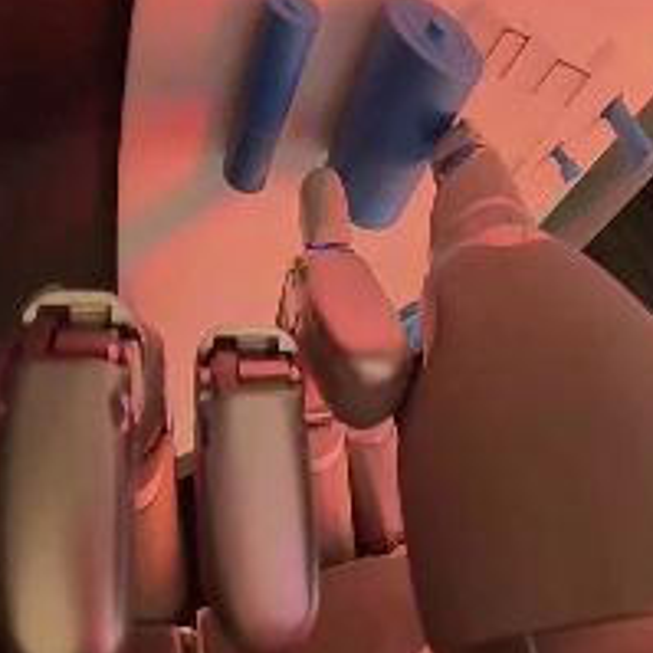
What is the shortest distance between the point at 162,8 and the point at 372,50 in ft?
0.203

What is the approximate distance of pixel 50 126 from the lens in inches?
4.10

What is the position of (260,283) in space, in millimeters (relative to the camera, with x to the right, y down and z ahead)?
(-32, -16, 215)

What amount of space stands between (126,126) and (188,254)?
0.061 metres

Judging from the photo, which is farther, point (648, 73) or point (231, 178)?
point (648, 73)

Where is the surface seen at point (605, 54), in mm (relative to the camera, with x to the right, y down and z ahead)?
(154, -126, 196)

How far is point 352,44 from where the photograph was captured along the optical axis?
0.420 feet

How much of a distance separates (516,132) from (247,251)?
131 mm

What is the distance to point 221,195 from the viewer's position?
0.153 metres

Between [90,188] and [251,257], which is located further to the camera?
[251,257]

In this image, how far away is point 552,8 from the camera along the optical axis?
0.492 ft

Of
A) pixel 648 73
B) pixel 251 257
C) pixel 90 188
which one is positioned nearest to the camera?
pixel 90 188

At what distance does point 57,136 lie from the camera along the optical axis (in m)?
0.108

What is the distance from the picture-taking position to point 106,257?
0.152 metres

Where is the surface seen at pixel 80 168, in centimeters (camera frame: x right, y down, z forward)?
(-7.5, -3.6, 12.0)

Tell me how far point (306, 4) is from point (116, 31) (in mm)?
48

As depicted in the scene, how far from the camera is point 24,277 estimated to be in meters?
0.139

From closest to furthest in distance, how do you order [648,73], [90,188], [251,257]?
[90,188] → [251,257] → [648,73]

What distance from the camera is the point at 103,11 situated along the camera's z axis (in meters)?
0.089

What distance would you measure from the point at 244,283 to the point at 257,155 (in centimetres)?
8.8

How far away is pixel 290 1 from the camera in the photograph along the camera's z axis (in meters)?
0.096

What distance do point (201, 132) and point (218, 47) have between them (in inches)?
0.98
